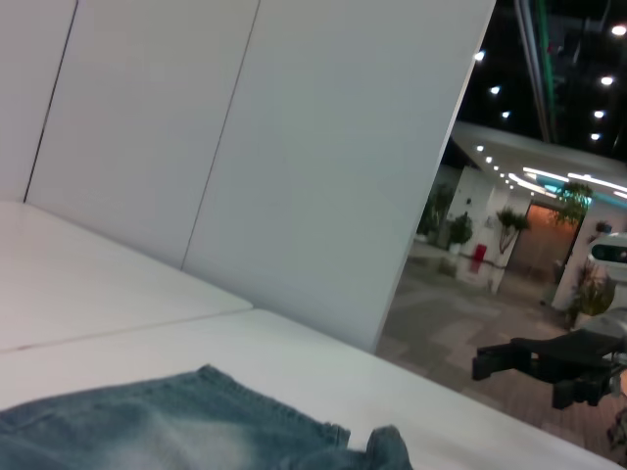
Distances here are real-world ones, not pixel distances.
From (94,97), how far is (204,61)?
250 millimetres

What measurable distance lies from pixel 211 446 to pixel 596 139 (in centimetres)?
649.8

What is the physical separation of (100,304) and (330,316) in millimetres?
378

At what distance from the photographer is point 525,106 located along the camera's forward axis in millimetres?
6245

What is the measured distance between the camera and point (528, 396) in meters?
3.67

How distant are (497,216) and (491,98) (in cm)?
125.0

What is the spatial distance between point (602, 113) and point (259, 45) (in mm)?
5813

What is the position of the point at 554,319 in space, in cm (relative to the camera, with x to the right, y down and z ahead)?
(276.8, 91.8, 671.9)

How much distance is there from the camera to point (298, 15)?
3.335ft

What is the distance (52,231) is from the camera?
106.9 cm

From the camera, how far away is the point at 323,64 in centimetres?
99.8

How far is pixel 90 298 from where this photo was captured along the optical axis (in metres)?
0.78

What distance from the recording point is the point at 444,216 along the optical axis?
6364mm

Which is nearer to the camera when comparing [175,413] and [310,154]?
[175,413]

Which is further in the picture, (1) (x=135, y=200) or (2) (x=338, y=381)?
(1) (x=135, y=200)

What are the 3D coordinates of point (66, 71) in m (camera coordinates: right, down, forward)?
(-0.478, -0.330, 1.199)

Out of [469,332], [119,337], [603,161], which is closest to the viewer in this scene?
[119,337]

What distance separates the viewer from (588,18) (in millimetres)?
4533

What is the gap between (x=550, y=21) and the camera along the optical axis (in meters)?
4.65

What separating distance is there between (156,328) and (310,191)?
1.233ft

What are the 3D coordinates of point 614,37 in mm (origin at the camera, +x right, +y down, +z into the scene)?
(2402, -1564, 4699)

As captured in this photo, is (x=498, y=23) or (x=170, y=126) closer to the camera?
(x=170, y=126)

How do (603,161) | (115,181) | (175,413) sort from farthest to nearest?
1. (603,161)
2. (115,181)
3. (175,413)
